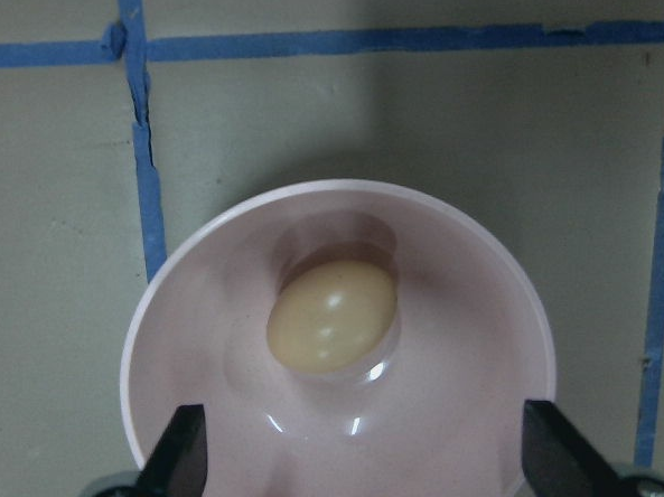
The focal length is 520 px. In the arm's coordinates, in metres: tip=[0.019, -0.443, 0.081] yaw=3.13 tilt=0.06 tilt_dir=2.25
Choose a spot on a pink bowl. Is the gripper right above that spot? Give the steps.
Pink bowl: at (422, 419)
Going straight down, the gripper lands at: (346, 353)
Error right in the image ≈ 0.033 m
Error up in the image ≈ -0.036 m
Image right, in the arm's axes = (cos(yaw), sin(yaw)) = (cos(3.13), sin(3.13)) = (-1.000, 0.012)
Image up, in the arm's axes = (-sin(yaw), cos(yaw)) = (-0.012, -1.000)
Move = error right × image right + error up × image up = 0.033 × (-1.000, 0.012) + (-0.036) × (-0.012, -1.000) = (-0.033, 0.036) m
Target = tip + move = (0.019, -0.443) + (-0.033, 0.036) = (-0.014, -0.407) m
Distance to move = √((-0.033)² + 0.036²) = 0.049 m
Lined up (within 0.02 m)? 0.049 ≥ 0.02, so no
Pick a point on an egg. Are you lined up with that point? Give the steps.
Egg: at (333, 315)
Going straight down, the gripper lands at: (346, 353)
Error right in the image ≈ -0.005 m
Error up in the image ≈ 0.016 m
Image right, in the arm's axes = (cos(yaw), sin(yaw)) = (cos(3.13), sin(3.13)) = (-1.000, 0.012)
Image up, in the arm's axes = (-sin(yaw), cos(yaw)) = (-0.012, -1.000)
Move = error right × image right + error up × image up = -0.005 × (-1.000, 0.012) + 0.016 × (-0.012, -1.000) = (0.005, -0.016) m
Target = tip + move = (0.019, -0.443) + (0.005, -0.016) = (0.024, -0.459) m
Distance to move = √(0.005² + (-0.016)²) = 0.017 m
Lined up (within 0.02 m)? 0.017 < 0.02, so yes
